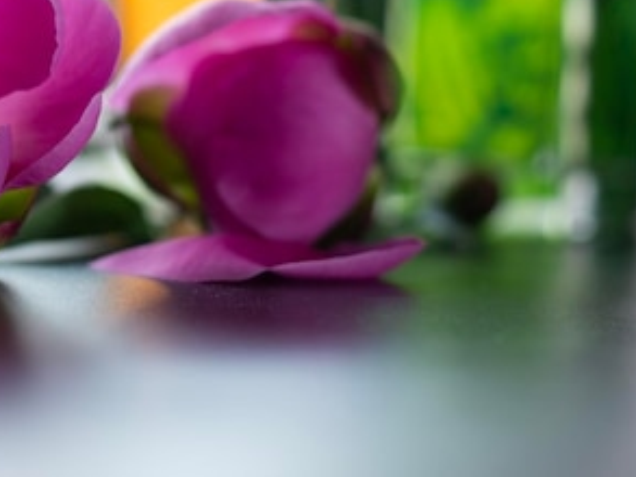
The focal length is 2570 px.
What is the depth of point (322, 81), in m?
0.47
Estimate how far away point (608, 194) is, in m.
0.66
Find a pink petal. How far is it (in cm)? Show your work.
Location: (255, 261)
Opposite edges: (94, 261), (420, 248)
Apparent span = sqrt((420 - 94)**2 + (261 - 248)**2) = 326 px
Actual span ~ 5.8 cm
Distance from the camera = focal length * actual span / apparent span = 2570 * 5.8 / 326 = 45.7 cm
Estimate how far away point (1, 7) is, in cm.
40.7
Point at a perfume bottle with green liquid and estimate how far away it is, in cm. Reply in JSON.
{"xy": [500, 9], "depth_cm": 64.7}
